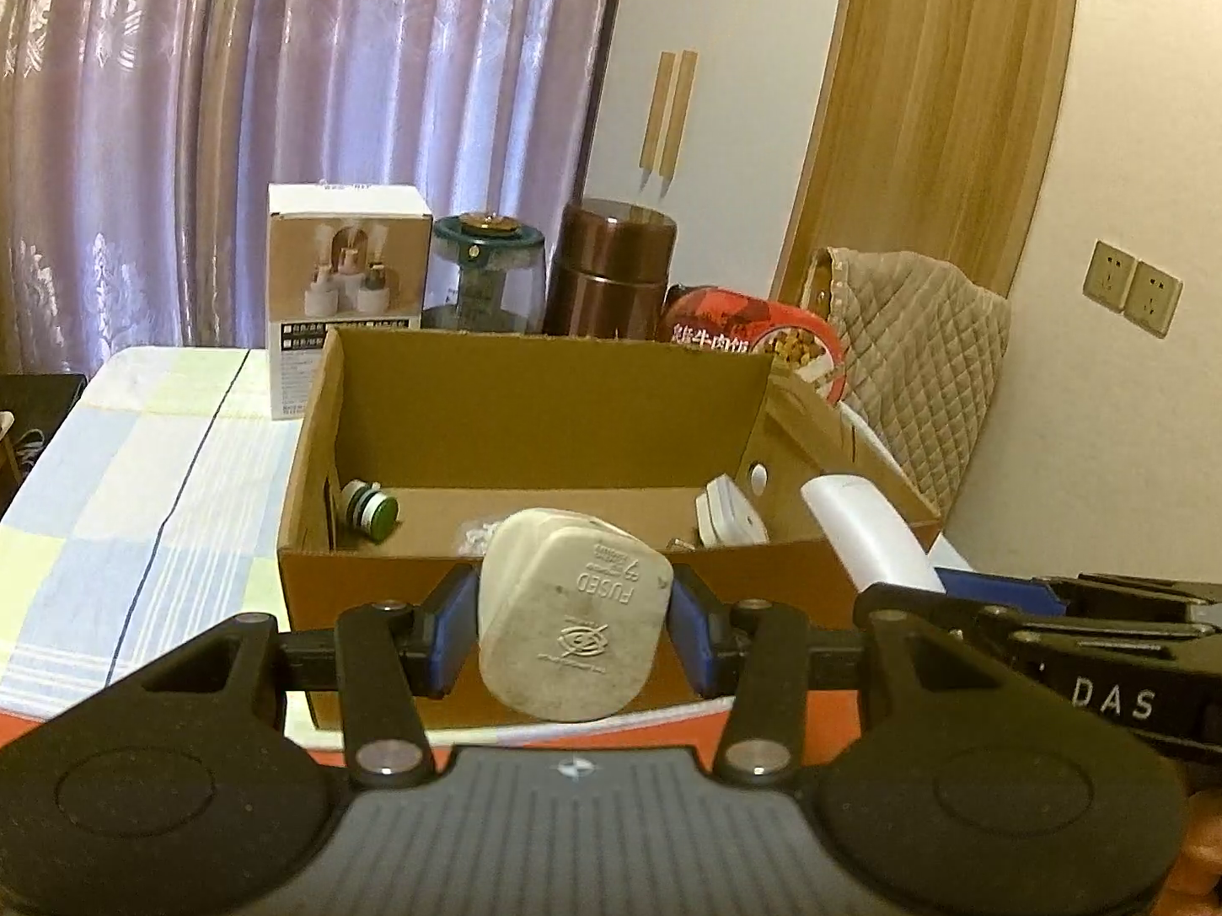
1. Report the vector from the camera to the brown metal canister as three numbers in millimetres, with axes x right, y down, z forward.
(33, -144, 548)
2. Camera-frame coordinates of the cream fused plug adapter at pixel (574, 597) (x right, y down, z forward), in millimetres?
(0, 38, 135)
